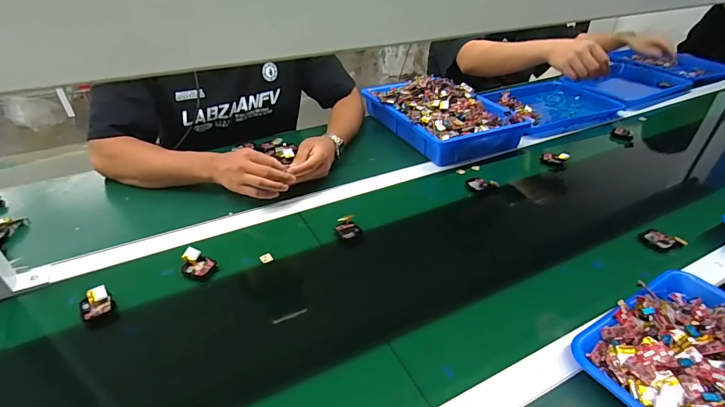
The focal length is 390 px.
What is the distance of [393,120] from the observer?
36.61 inches

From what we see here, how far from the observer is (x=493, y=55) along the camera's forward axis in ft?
3.190

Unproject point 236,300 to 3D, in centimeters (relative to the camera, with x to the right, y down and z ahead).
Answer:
(-29.6, 23.0, 92.0)

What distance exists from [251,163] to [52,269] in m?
0.321

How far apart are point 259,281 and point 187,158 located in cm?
42.9

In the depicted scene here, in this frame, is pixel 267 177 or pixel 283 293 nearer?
pixel 267 177

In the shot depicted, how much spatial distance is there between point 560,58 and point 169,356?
3.423 ft

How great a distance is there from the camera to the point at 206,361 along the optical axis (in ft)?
2.815

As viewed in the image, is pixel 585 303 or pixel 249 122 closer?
pixel 585 303

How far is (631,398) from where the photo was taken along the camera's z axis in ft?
1.232

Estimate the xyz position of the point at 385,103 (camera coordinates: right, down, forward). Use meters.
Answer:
(0.053, -0.232, 0.931)

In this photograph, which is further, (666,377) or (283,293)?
(283,293)

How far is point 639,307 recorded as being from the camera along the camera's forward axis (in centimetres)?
45.9

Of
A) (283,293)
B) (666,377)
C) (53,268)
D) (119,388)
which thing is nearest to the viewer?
(666,377)

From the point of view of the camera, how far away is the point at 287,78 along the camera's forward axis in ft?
2.944

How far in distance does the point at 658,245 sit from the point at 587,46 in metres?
0.459

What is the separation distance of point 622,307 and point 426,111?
1.910 feet

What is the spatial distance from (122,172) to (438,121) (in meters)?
0.626

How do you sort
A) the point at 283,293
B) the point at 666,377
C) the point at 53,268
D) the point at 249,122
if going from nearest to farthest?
the point at 666,377 < the point at 53,268 < the point at 249,122 < the point at 283,293

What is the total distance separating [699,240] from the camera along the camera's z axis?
23.75 inches

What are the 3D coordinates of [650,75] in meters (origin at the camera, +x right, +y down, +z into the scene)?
(0.911, -0.403, 1.248)

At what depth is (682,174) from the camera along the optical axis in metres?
1.463

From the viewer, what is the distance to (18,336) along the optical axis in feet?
1.837
